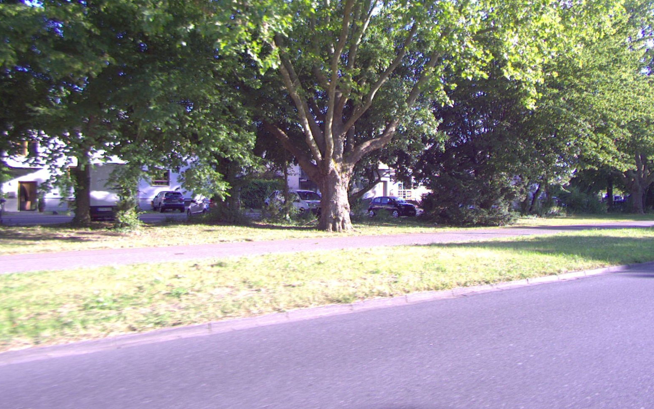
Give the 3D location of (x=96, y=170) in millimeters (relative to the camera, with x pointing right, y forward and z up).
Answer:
(-9191, 16239, 1282)

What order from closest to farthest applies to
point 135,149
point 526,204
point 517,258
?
point 517,258 → point 135,149 → point 526,204

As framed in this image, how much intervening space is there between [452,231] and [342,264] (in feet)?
29.0

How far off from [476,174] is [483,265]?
15690 millimetres

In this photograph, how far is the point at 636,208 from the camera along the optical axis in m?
38.7

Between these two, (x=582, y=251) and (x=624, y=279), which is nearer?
(x=624, y=279)

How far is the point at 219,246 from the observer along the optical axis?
10.2 m

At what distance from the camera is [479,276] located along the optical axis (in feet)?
24.5

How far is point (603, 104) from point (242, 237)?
774 inches

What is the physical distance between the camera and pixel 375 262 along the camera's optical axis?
7634 millimetres

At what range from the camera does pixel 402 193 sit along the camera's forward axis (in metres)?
53.0

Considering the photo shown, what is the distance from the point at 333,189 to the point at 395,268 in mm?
10160

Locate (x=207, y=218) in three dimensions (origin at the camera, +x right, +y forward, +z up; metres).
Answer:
(-5.15, 17.74, -0.58)

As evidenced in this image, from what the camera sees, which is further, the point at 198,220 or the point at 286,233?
the point at 198,220

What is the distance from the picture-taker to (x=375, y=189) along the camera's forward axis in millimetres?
49519

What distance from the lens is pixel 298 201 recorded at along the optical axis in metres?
23.0

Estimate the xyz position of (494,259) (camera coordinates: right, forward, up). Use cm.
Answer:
(346, 871, -110)

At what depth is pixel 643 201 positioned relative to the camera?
149ft

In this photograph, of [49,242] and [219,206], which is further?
[219,206]

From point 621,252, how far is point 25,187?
115 ft

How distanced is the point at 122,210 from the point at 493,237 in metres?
12.4

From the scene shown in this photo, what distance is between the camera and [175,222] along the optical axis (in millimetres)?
16366

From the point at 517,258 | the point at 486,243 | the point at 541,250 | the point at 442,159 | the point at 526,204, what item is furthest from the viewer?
the point at 526,204
